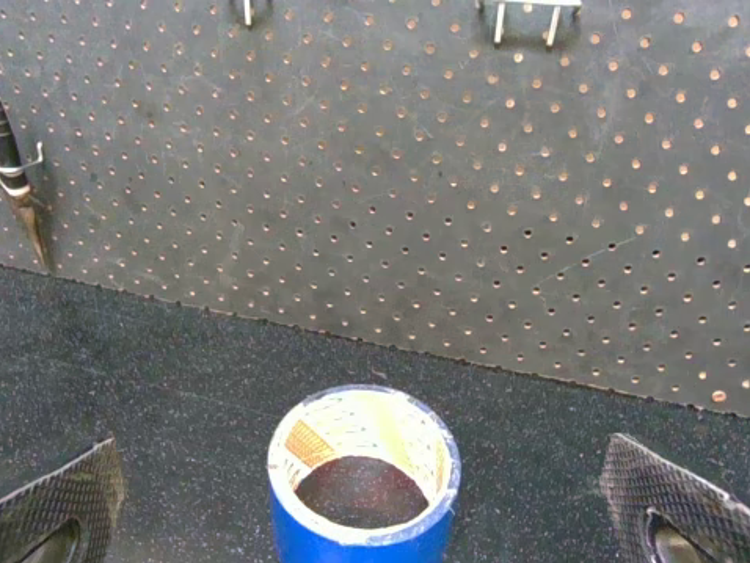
How far is the tape roll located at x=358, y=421 beyond where the jaws currently end, along the gripper axis, in centimeters? Roughly is fine. Answer: 14
